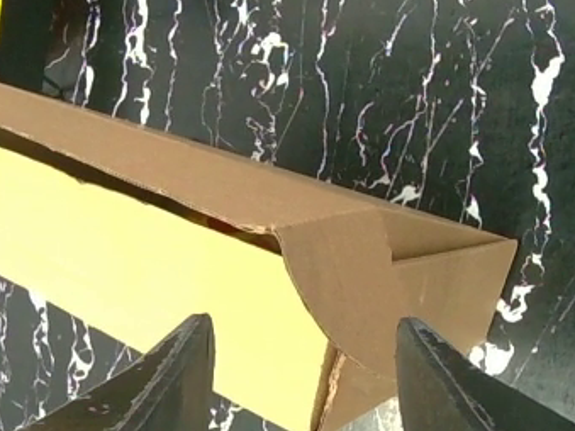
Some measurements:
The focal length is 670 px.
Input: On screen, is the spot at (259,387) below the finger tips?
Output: Yes.
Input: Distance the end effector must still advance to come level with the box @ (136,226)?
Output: The box @ (136,226): 8.8 centimeters.
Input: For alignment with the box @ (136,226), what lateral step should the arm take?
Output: From here, 6.5 centimeters left.
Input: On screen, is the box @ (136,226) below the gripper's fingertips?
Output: No.
